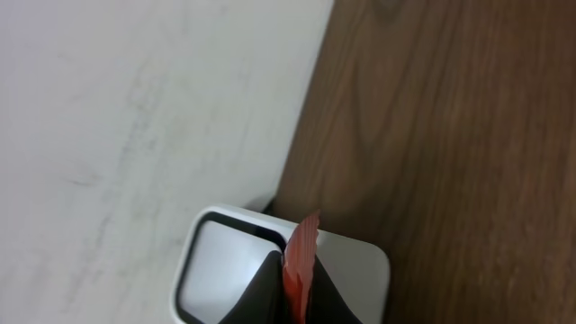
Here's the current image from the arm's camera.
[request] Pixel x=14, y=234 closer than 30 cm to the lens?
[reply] yes
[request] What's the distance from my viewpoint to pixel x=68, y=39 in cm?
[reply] 21.4 cm
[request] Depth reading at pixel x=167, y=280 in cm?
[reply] 25.9 cm
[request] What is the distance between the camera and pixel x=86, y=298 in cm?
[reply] 22.7 cm
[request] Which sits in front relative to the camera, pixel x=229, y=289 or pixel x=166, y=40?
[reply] pixel x=229, y=289
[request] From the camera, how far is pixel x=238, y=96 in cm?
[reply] 28.3 cm
